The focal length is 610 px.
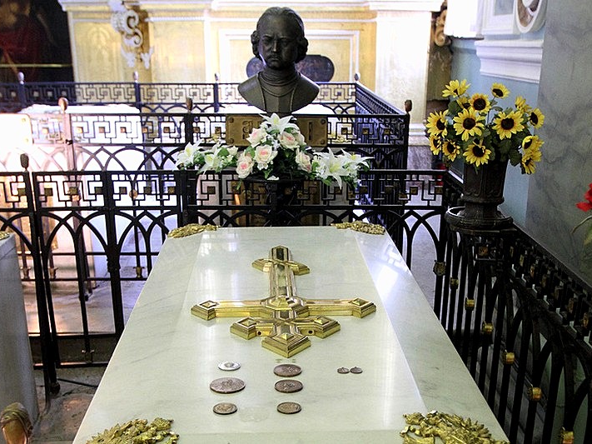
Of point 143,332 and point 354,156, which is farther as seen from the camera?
point 354,156

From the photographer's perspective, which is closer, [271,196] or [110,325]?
[271,196]

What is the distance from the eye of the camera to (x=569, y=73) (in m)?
3.01

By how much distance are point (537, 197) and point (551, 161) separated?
0.85ft

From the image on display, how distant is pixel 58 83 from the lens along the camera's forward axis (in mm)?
7706

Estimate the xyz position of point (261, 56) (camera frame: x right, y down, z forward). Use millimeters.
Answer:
(-225, -1067, 3905)

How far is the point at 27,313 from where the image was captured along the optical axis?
488 cm

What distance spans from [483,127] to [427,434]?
1129 millimetres

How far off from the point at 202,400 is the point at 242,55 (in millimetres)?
7674

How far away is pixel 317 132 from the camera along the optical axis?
3926 millimetres

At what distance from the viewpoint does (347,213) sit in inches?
127

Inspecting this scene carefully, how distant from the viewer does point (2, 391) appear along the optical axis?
2821 mm

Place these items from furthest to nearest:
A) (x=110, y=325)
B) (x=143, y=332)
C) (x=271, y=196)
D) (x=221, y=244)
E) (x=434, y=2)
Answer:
(x=434, y=2), (x=110, y=325), (x=271, y=196), (x=221, y=244), (x=143, y=332)

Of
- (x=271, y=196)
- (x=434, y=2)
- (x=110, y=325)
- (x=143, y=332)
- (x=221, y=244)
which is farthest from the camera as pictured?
(x=434, y=2)

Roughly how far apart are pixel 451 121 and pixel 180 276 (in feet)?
3.85

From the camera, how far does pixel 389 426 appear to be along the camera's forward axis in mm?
1413

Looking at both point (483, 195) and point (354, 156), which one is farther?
point (354, 156)

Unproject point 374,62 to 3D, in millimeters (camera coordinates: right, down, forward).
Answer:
(1112, -2258, 8582)

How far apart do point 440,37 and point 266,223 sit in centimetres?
621

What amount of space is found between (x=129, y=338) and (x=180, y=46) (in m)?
7.17

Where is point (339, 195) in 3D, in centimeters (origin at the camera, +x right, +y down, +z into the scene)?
(32, -20, 443)

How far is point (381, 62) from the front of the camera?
323 inches

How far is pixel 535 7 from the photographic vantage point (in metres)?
3.86
